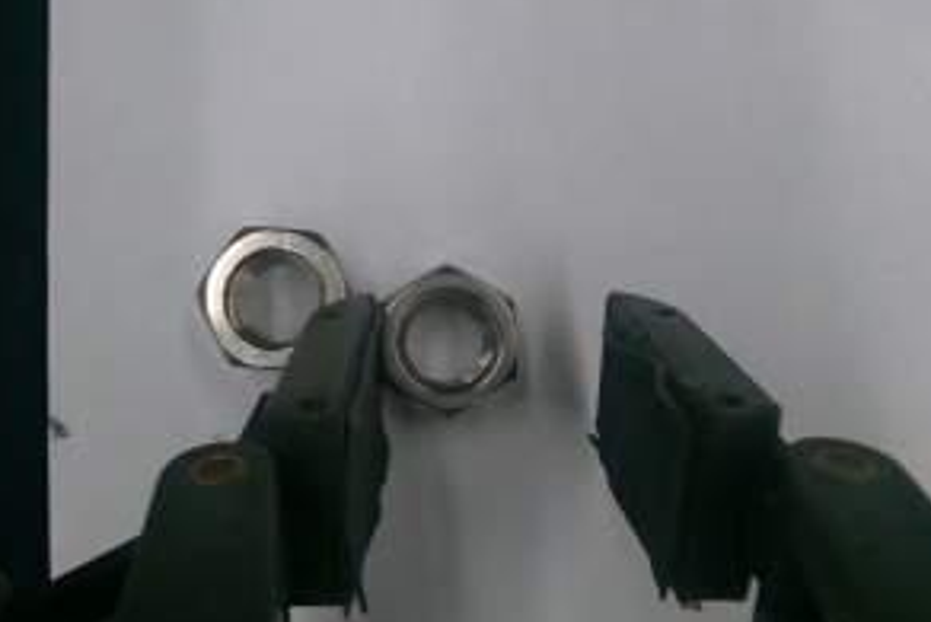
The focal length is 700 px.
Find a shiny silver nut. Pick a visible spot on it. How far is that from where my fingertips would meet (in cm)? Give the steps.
Where the fingertips would meet: at (487, 346), depth ≈ 11.2 cm
Shiny silver nut: at (451, 288), depth ≈ 11.0 cm
Ahead = object depth - fingertip depth = 11.0 - 11.2 = -0.2 cm
Right of the fingertips ≈ -0.6 cm
Down from the fingertips ≈ -0.9 cm
Distance = sqrt(ahead^2 + right^2 + down^2) = sqrt((-0.2)^2 + (-0.6)^2 + (-0.9)^2) = 1.1 cm
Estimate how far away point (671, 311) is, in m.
0.09
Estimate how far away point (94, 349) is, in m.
0.11
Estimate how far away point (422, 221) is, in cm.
11.5
